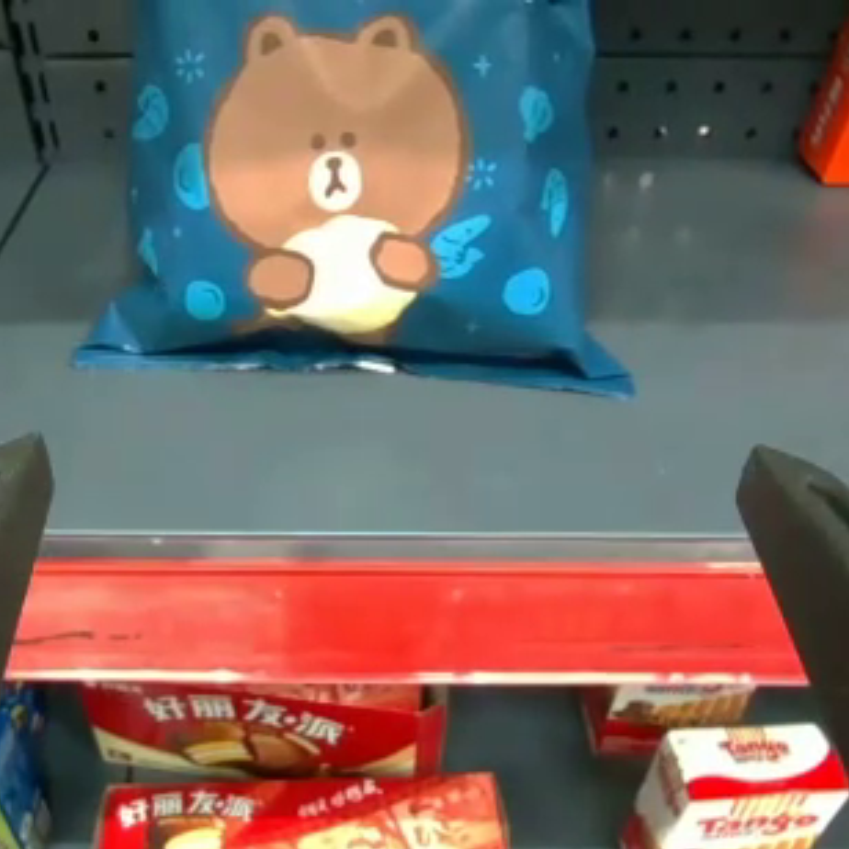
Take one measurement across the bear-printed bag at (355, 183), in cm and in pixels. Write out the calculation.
Actual size ≈ 14.4 cm
Endpoints: (133, 171), (584, 197)
Size in pixels = √((584 − 133)² + (197 − 171)²) = 452 px
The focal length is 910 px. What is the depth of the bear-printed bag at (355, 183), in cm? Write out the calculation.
Distance from the camera = focal length × actual size ÷ size in pixels = 910 × 14.4 ÷ 452 = 29.0 cm
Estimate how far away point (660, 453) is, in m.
0.29
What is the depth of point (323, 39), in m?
0.26
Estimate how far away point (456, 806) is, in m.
0.49
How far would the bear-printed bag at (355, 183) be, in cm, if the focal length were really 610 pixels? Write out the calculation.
Distance from the camera = focal length × actual size ÷ size in pixels = 610 × 14.4 ÷ 452 = 19.4 cm
